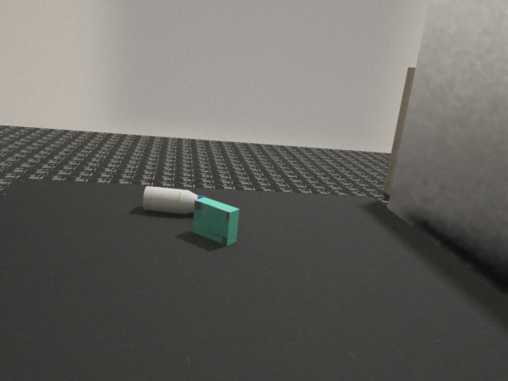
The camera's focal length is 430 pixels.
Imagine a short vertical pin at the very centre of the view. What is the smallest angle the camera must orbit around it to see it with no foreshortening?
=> 17 degrees
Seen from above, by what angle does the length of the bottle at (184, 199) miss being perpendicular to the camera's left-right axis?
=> 89 degrees
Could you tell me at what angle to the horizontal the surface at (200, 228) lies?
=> 90 degrees
